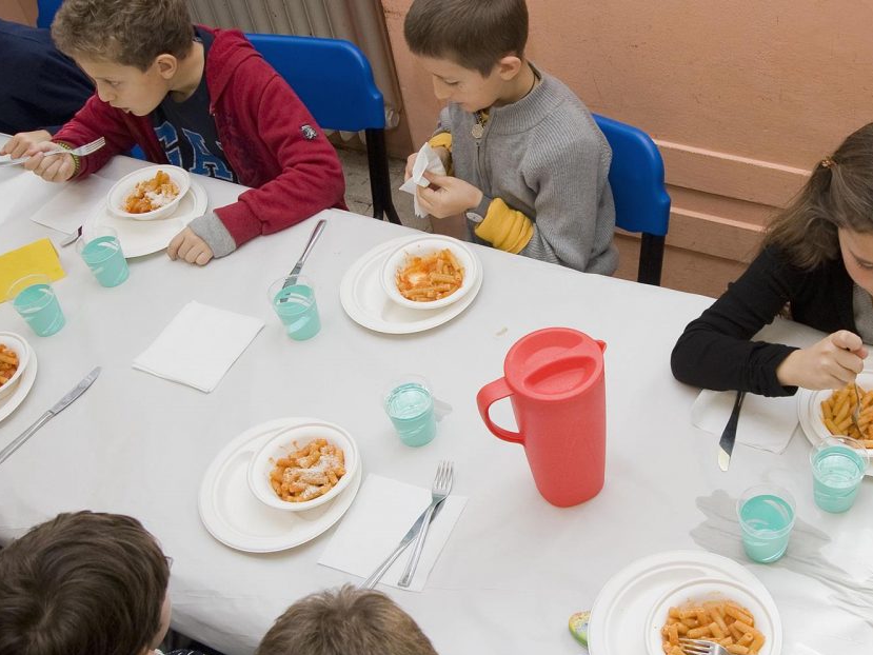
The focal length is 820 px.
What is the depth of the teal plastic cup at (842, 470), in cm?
124.7
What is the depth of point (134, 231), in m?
1.956
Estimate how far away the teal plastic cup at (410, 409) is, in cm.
143.0
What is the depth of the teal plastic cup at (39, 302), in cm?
171.8
